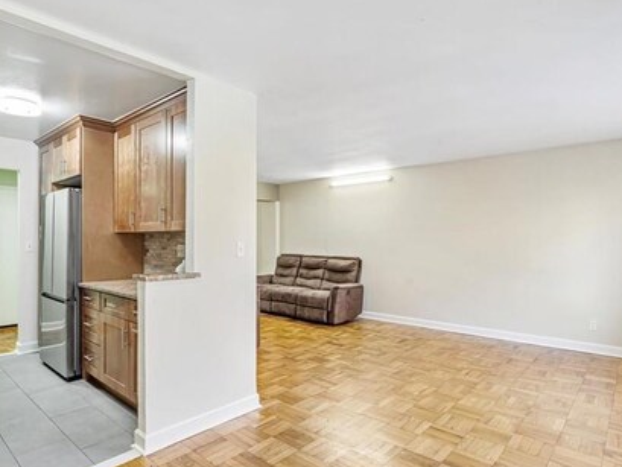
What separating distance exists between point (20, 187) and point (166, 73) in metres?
2.88

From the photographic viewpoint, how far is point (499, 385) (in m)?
3.56

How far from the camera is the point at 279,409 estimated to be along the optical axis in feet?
9.58

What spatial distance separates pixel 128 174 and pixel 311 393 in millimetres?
2415

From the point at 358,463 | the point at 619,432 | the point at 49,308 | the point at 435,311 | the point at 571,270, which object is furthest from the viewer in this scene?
the point at 435,311

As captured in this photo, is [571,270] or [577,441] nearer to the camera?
[577,441]

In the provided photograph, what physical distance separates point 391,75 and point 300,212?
4.75 meters

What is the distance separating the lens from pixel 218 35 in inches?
83.6

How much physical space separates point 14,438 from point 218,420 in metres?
1.25

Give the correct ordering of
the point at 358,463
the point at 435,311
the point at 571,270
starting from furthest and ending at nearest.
the point at 435,311 → the point at 571,270 → the point at 358,463

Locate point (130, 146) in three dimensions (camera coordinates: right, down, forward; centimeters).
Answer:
(-158, -75, 346)

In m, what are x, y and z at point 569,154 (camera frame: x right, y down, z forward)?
(2.84, -0.87, 4.81)

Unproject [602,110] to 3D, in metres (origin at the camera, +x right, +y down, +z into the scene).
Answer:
(2.34, -0.99, 3.54)

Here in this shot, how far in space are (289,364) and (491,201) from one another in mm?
3260

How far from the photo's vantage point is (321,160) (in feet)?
18.1

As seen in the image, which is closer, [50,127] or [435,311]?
[50,127]

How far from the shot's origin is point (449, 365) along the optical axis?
408 cm

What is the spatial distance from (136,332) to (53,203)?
174cm

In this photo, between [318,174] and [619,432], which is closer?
[619,432]

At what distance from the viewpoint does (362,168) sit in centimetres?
612

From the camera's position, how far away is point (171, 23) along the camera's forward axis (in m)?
1.99

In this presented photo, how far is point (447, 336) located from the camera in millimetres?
5281

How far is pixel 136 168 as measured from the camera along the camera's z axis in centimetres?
338
